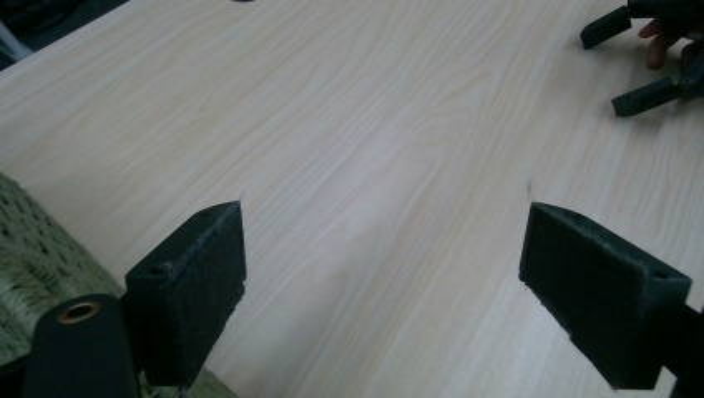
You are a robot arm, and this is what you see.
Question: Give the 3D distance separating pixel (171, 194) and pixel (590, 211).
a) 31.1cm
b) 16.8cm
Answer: a)

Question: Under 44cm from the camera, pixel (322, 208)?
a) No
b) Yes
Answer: b)

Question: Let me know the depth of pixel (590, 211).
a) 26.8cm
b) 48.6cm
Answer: a)

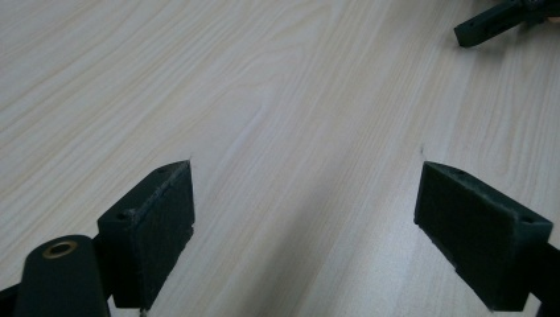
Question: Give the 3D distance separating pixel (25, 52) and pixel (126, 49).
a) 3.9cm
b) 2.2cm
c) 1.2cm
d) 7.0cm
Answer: d)

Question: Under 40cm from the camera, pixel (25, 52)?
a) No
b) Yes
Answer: b)

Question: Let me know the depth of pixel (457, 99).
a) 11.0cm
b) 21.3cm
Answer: b)

